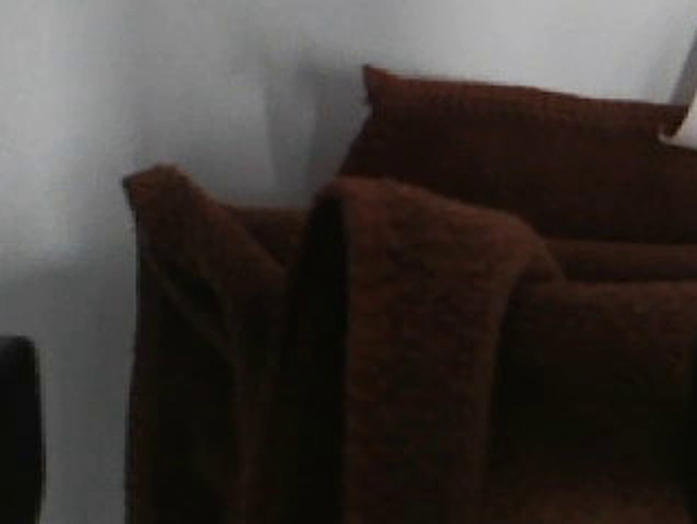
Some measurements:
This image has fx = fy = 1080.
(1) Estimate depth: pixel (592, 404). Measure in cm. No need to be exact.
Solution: 12 centimeters
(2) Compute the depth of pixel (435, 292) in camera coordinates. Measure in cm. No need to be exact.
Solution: 10 centimeters
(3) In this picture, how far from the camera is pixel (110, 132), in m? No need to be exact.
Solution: 0.16 meters
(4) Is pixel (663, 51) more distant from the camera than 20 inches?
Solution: No
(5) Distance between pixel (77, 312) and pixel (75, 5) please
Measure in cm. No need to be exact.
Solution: 4 centimeters
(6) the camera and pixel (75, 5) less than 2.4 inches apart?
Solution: No
